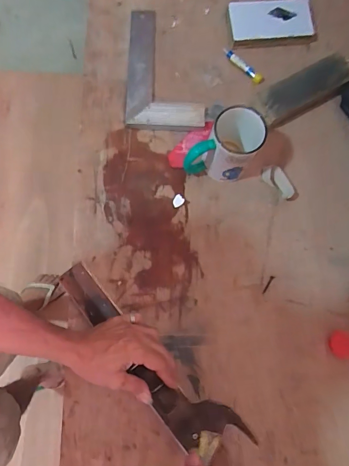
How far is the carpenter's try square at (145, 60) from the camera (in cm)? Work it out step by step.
Edges: (154, 11), (154, 128)
True span ≈ 21.2 cm
Span in the image = 128 - 11 = 117 px
Focal length ≈ 350 px
Distance from the camera = focal length · true span / span in the image = 350 · 21.2 / 117 = 63.4 cm
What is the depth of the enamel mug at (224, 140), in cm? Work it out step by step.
Edges: (246, 106), (193, 174)
True span ≈ 13.8 cm
Span in the image = √((246 - 193)² + (174 - 106)²) = 86 px
Distance from the camera = focal length · true span / span in the image = 350 · 13.8 / 86 = 56.2 cm
